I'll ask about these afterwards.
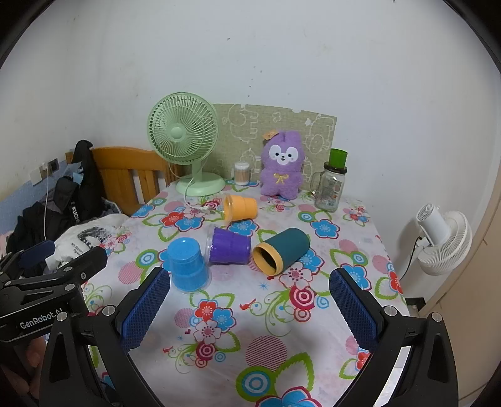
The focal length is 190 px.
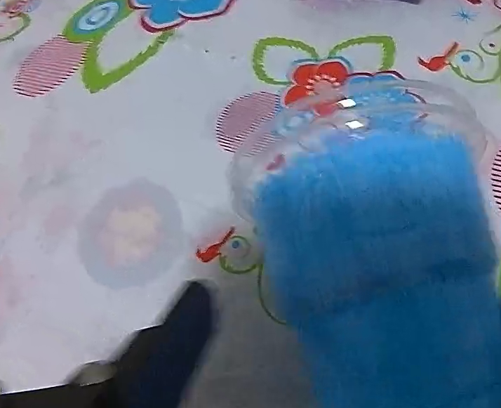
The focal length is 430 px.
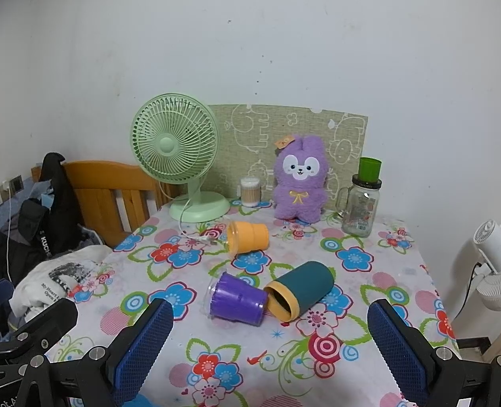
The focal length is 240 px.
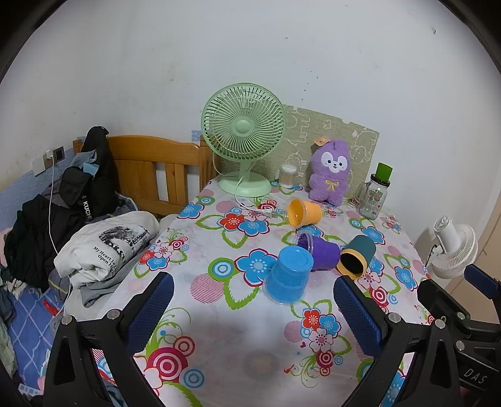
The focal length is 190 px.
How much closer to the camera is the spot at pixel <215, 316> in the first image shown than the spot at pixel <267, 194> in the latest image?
336mm
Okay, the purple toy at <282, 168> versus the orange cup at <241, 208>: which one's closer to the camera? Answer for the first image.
The orange cup
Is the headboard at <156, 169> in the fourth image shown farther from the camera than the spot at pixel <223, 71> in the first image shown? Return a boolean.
True
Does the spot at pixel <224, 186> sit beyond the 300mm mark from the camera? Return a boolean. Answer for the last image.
True
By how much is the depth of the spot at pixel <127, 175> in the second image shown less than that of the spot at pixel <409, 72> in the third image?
293mm
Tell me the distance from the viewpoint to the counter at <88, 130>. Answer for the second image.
211mm
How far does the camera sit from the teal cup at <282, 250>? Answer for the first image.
333mm
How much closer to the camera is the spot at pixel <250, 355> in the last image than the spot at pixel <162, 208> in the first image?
319mm
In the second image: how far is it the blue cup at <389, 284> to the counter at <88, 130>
176mm
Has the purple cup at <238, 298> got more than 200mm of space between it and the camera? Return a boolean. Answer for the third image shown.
True
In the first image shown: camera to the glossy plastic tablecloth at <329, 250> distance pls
412mm
